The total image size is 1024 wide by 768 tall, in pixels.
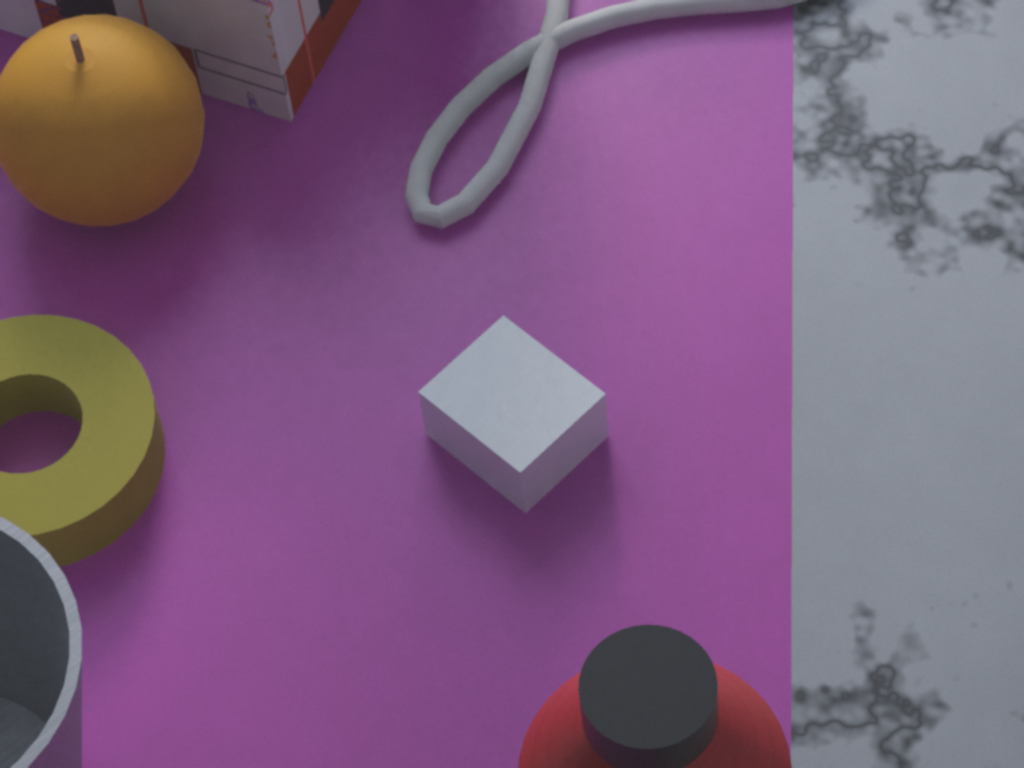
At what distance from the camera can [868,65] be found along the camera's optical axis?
0.971 metres

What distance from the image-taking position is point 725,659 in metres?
0.869

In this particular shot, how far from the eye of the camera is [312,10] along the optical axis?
3.156 ft

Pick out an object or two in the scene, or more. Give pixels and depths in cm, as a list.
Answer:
- block [514, 413]: 88.9 cm

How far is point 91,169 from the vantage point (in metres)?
0.919

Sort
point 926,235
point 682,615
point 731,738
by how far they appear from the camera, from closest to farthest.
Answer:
point 731,738, point 682,615, point 926,235

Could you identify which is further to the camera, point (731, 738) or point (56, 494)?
point (56, 494)

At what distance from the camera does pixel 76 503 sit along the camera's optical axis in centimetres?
88.6

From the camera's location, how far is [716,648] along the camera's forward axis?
87.1 centimetres

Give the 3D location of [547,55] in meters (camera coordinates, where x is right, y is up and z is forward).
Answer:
(0.010, 0.097, 0.973)

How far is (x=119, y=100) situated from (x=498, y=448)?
146 millimetres

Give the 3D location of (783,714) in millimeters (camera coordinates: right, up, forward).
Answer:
(70, -86, 859)

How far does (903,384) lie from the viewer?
91.0 cm

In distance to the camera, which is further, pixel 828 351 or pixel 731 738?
pixel 828 351

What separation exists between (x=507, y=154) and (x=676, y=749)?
0.954 feet

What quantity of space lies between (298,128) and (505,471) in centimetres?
14.5

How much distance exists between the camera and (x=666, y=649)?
0.715 m

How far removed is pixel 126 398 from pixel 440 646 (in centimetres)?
11.2
